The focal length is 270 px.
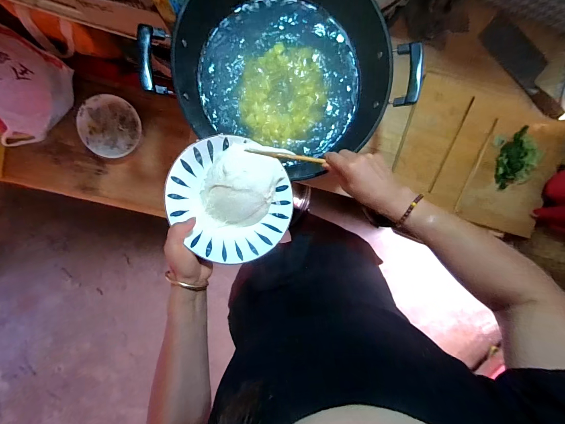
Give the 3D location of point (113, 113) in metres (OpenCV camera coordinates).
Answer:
(-0.515, -0.300, 0.806)

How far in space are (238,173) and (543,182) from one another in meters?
0.878

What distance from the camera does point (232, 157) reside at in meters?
0.407

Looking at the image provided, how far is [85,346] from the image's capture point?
1.518 metres

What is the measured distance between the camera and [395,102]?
48.1 cm

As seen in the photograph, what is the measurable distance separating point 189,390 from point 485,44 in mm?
1067

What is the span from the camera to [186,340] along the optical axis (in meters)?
0.366

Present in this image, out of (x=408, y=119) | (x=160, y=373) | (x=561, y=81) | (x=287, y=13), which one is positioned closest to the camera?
(x=160, y=373)

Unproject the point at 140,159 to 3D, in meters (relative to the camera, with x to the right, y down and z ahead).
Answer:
(-0.468, -0.172, 0.876)

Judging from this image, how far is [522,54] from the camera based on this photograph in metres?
0.714

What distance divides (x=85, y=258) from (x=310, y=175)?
153.0 cm

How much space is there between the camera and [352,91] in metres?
0.548

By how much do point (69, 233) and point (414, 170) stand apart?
1.686 metres

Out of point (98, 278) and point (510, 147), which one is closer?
point (510, 147)

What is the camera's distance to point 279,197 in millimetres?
452

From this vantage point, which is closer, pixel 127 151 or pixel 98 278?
pixel 127 151

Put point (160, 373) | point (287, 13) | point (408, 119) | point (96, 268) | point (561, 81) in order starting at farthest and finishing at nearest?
point (96, 268) > point (561, 81) > point (408, 119) > point (287, 13) > point (160, 373)

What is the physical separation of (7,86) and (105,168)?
284 millimetres

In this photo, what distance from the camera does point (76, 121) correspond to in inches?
31.24

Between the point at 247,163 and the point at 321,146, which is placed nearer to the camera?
the point at 247,163

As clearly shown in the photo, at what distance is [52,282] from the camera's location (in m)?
1.510

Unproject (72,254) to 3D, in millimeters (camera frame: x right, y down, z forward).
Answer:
(-1140, 230, 1440)

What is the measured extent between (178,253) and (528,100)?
3.194 ft
